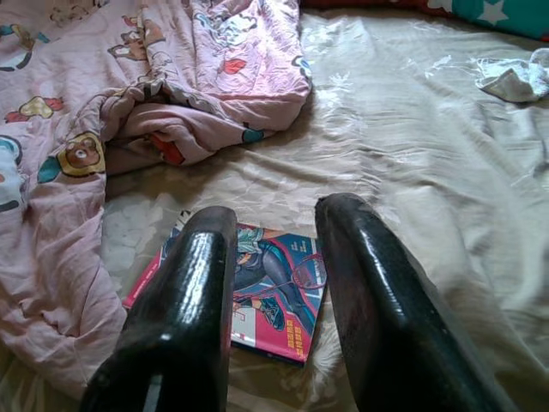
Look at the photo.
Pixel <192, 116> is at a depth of 18.9 in.
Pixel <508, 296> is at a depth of 13.4 in.
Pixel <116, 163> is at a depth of 19.4 in.
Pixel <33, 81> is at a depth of 26.3 in.
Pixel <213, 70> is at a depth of 25.9 in.
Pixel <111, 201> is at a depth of 18.3 in.
